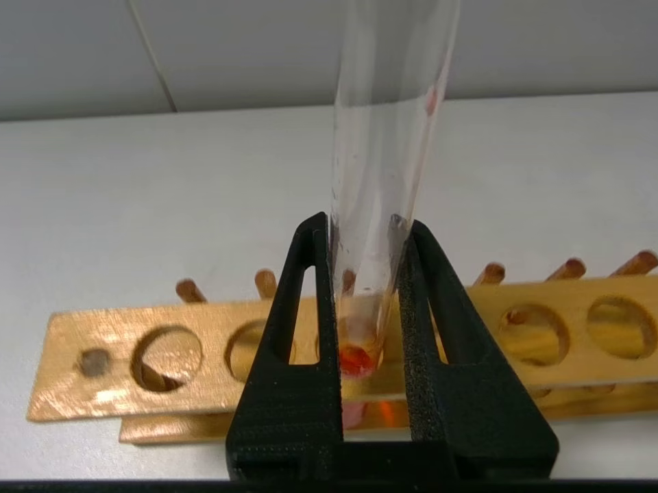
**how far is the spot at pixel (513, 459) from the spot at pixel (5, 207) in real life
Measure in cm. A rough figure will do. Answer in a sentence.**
Taking depth into account, the spot at pixel (5, 207) and the spot at pixel (513, 459) are 33 cm apart.

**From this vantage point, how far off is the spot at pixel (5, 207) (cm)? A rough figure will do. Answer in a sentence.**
The distance from the camera to the spot at pixel (5, 207) is 28 cm.

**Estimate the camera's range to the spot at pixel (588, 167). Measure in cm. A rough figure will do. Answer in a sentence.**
The distance from the camera to the spot at pixel (588, 167) is 29 cm.

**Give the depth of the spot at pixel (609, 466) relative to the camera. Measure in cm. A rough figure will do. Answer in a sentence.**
The estimated depth of the spot at pixel (609, 466) from the camera is 20 cm.

